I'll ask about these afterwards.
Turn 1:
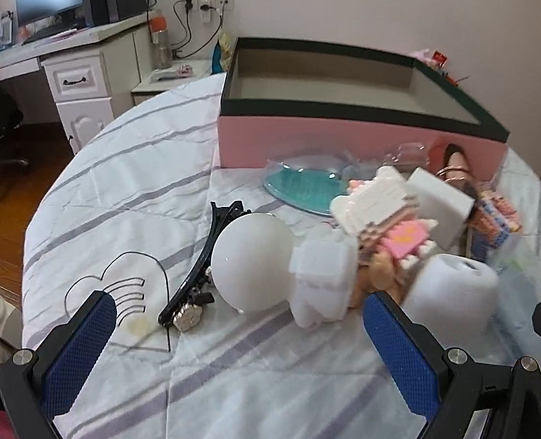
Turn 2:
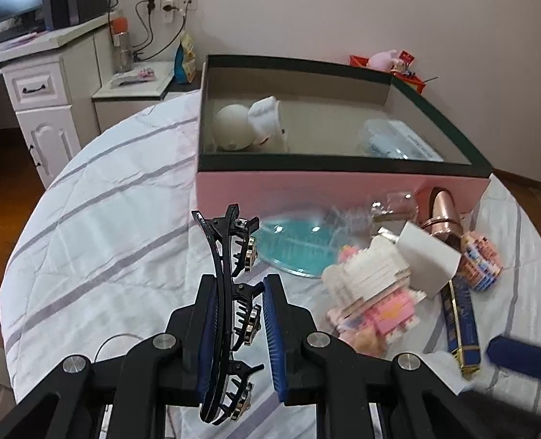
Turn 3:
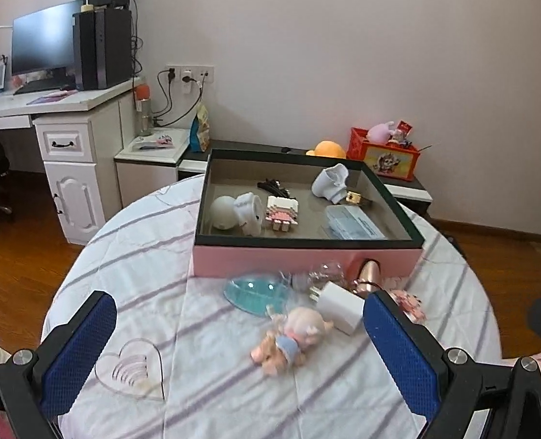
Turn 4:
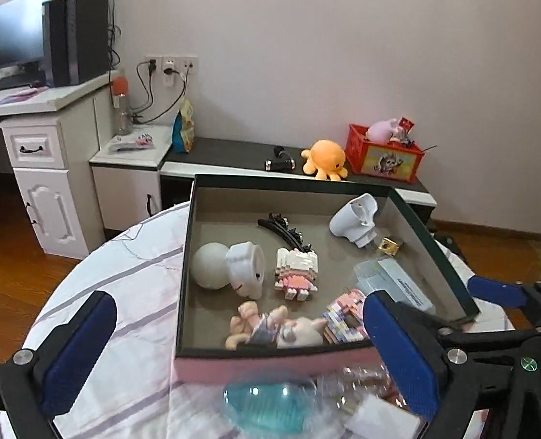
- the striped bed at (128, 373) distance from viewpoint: 199 millimeters
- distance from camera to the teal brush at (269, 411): 195 millimeters
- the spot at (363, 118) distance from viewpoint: 1331 millimeters
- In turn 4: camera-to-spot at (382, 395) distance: 196 millimeters
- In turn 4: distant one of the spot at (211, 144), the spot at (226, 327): the spot at (211, 144)
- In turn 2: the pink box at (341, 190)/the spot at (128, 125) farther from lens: the spot at (128, 125)
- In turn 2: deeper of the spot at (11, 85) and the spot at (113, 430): the spot at (11, 85)
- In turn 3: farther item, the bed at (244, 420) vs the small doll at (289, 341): the small doll
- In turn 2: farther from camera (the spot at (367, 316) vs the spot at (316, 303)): the spot at (316, 303)
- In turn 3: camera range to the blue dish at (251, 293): 311 millimeters
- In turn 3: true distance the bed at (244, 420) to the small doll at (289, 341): 81 millimeters
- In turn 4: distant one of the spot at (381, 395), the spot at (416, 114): the spot at (416, 114)
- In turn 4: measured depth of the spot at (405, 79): 1217 millimeters
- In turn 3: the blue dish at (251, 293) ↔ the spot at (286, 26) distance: 1317 millimeters
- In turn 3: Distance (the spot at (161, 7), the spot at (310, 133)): 1000 millimeters
